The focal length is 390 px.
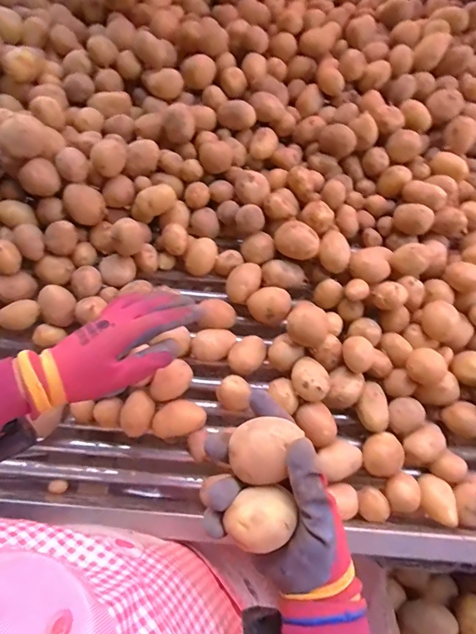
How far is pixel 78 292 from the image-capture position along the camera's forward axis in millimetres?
532

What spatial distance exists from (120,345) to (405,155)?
1.691 feet

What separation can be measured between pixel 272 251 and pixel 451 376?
28.1 centimetres

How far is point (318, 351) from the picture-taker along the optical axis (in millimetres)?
491

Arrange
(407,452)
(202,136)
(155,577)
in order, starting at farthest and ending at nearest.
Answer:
(202,136) > (407,452) > (155,577)

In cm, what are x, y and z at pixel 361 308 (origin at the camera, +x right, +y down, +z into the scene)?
(16.7, -1.2, 52.4)

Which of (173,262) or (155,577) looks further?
(173,262)

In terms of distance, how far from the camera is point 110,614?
21.6 cm

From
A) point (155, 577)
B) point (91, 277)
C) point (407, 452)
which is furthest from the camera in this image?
point (91, 277)

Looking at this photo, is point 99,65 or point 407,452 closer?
point 407,452

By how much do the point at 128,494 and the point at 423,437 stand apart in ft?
1.217

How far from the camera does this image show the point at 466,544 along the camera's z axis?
425mm

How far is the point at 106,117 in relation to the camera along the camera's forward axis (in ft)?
1.915

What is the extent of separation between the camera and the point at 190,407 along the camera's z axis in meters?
0.494

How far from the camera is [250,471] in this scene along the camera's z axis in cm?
29.5

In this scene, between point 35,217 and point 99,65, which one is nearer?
point 35,217

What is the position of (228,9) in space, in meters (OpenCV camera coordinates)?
(-0.016, -0.529, 0.667)

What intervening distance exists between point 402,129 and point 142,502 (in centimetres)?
63.8

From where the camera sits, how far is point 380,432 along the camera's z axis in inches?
18.89

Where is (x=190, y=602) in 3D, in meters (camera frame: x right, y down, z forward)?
(-0.042, 0.247, 0.337)

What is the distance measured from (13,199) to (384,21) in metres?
0.683

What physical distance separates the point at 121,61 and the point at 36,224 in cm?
29.6

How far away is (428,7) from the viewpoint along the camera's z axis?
704 mm
